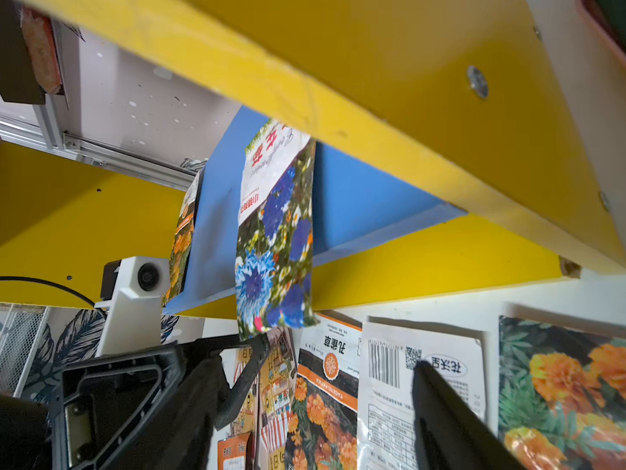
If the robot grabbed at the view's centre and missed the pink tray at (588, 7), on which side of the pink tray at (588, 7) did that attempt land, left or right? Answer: left
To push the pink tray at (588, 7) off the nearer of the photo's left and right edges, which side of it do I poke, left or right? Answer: left
